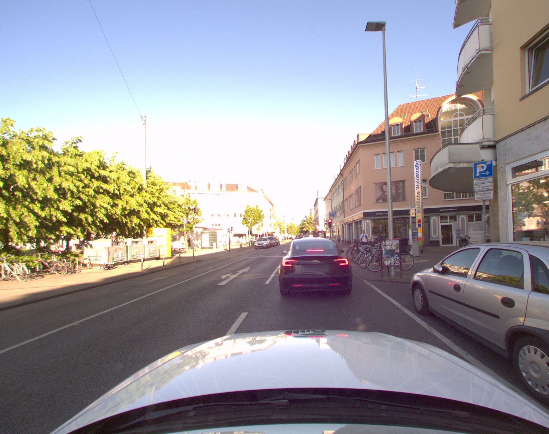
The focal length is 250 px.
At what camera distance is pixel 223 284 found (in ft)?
26.7

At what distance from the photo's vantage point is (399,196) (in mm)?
24928

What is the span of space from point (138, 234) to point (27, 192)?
27.4 ft

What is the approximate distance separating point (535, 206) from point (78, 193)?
19884 millimetres

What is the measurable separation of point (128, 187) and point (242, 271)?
35.1 ft

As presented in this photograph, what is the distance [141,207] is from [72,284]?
9.09 m

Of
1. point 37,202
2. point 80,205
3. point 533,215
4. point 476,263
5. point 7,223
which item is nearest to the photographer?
point 476,263

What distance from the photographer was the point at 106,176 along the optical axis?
54.1 ft

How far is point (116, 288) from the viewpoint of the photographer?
932 centimetres

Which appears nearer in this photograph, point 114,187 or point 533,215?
point 533,215

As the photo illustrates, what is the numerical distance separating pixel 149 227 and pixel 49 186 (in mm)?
8704

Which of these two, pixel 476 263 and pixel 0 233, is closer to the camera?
pixel 476 263

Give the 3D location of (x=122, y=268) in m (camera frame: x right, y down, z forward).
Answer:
(-8.54, 2.93, 15.27)

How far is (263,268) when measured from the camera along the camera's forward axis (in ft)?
39.0

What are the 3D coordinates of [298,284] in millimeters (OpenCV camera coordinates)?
(573, 1532, 5688)

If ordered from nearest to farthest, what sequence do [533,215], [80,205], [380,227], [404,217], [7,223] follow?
[533,215]
[7,223]
[80,205]
[404,217]
[380,227]

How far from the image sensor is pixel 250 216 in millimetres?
44866

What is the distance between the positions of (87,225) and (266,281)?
12.5 meters

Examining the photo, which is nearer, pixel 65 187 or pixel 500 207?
pixel 500 207

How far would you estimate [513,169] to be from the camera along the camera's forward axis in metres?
7.42

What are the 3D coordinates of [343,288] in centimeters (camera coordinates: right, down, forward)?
(163, 164, 566)

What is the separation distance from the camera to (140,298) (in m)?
7.00

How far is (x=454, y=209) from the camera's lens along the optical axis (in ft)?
73.9
